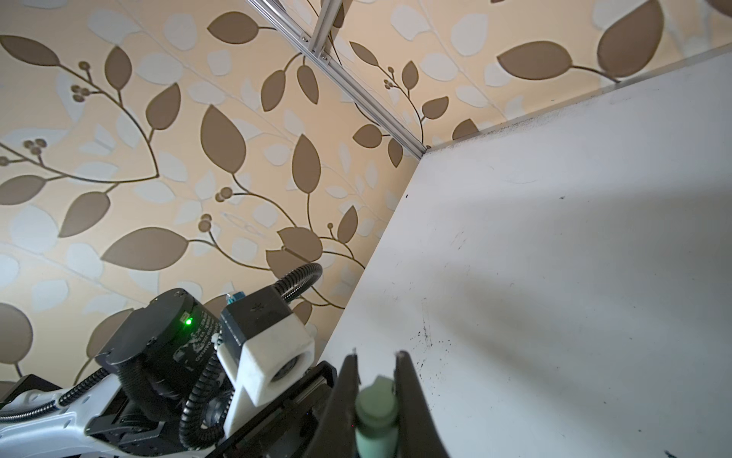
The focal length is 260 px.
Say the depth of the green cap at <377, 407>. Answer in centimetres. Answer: 7.2
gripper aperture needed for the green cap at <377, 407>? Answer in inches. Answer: 0.5
